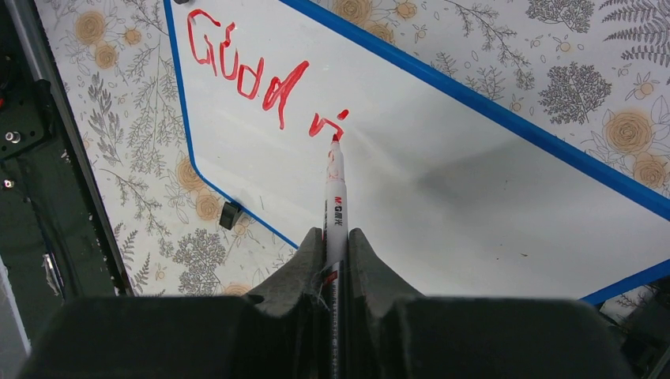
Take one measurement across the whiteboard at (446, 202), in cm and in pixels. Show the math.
Real size ≈ 30.5 cm
Endpoints: (173, 53), (615, 294)
Size in pixels = √((615 − 173)² + (294 − 53)²) = 503 px
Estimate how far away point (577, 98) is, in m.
0.320
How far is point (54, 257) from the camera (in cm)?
38.5
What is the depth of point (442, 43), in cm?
33.8
